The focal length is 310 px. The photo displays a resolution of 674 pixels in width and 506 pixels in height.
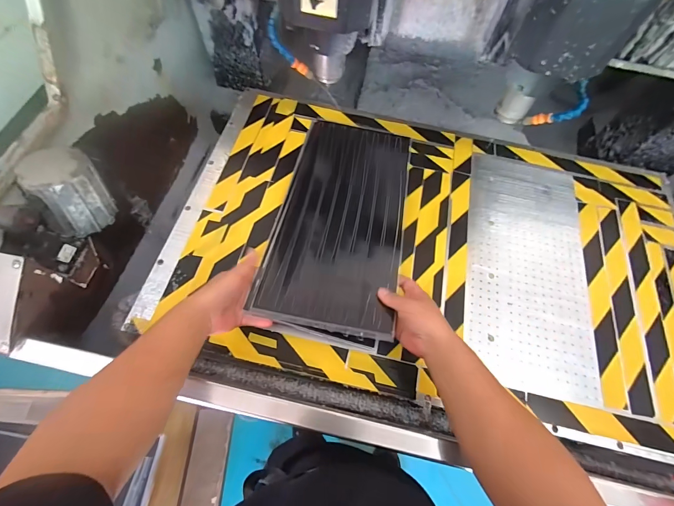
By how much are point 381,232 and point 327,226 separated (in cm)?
9.8

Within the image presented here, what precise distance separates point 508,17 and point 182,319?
0.677m

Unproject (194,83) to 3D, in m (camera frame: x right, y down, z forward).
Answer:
(-0.395, -0.469, 0.870)

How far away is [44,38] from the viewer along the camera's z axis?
19.19 inches

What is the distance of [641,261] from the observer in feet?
2.016

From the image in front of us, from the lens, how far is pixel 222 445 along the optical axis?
3.180 ft

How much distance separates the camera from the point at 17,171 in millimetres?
459

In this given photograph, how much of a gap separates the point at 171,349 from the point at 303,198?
13.62 inches

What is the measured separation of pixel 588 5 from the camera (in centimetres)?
40.2

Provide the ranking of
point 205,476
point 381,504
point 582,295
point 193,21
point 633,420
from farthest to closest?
1. point 205,476
2. point 193,21
3. point 582,295
4. point 633,420
5. point 381,504

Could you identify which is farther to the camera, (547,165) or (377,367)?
(547,165)

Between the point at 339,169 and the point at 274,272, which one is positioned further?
the point at 339,169

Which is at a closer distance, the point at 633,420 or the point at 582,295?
the point at 633,420

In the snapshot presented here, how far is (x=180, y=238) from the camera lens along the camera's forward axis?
0.575 meters

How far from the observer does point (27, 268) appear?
41.6cm

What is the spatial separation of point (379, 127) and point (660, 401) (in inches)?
27.88

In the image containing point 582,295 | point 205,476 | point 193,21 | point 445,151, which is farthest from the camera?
point 205,476

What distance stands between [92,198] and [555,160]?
3.072ft

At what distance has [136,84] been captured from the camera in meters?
0.697

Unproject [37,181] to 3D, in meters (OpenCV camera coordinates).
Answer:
(-0.435, -0.104, 0.458)

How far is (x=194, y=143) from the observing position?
3.089 ft

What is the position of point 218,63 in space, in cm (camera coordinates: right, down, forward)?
(-33.0, -52.8, 87.7)

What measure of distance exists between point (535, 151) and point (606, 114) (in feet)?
1.752
